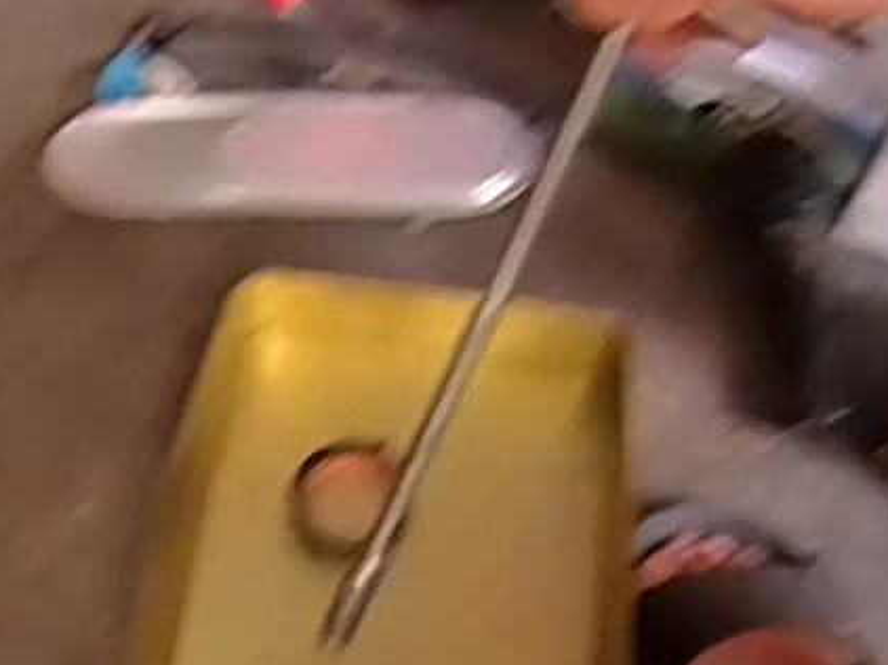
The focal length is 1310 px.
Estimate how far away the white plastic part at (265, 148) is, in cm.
74.7
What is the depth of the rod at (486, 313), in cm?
45.6
